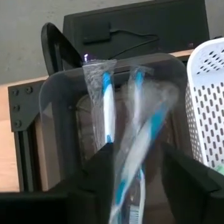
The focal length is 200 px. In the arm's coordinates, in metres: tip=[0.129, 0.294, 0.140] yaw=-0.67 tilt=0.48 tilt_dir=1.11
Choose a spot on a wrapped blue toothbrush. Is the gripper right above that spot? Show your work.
Wrapped blue toothbrush: pixel (145, 134)
Going straight down, the gripper lands at: (137, 143)
Offset right in the picture ≈ 0.008 m
Offset up in the picture ≈ 0.009 m
Picture right, in the arm's axes = (cos(yaw), sin(yaw)) = (cos(-0.67), sin(-0.67)) = (0.784, -0.621)
Picture up, in the arm's axes = (-sin(yaw), cos(yaw)) = (0.621, 0.784)
Move = offset right · picture right + offset up · picture up = 0.008 · (0.784, -0.621) + 0.009 · (0.621, 0.784) = (0.012, 0.002) m
Goal = tip + move = (0.129, 0.294) + (0.012, 0.002) = (0.141, 0.296) m
Length of the move = √(0.012² + 0.002²) = 0.012 m
Lined up (within 0.02 m)? 0.012 < 0.02, so yes
